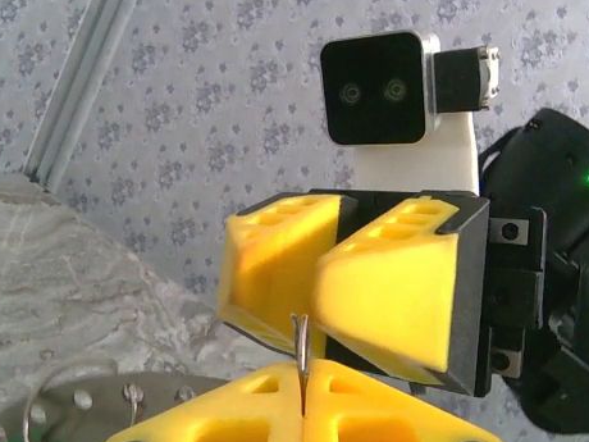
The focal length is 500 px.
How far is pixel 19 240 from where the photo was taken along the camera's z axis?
23.09 inches

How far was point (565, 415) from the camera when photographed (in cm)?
24.6

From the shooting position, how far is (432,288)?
0.405ft

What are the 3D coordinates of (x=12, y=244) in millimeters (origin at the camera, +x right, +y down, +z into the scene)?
(-324, 26, 572)

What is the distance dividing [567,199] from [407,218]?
0.13 m

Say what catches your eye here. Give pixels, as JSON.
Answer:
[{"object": "flat grey metallic keyring", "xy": [83, 397]}]

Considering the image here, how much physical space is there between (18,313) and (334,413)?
0.50 m

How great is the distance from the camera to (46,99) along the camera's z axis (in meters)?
0.73

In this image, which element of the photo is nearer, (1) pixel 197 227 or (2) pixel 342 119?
(2) pixel 342 119

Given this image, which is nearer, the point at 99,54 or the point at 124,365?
the point at 124,365

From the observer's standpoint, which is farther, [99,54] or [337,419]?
[99,54]

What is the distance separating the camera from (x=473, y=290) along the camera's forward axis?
0.472 ft

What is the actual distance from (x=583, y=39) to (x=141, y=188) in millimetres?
626

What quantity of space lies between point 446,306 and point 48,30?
2.307 ft

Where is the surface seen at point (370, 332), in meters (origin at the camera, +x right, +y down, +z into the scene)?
(0.018, 0.026, 0.118)

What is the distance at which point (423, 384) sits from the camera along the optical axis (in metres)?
0.15

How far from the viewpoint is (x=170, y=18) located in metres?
0.70

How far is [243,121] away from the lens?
70.5 centimetres
